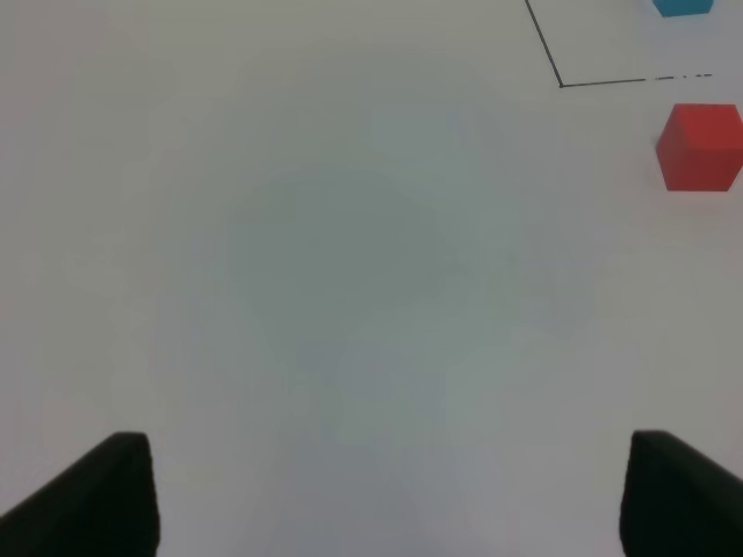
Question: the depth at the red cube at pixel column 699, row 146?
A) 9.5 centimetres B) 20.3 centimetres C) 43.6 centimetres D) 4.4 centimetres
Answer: C

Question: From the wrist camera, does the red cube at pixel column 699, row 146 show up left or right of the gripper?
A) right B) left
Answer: A

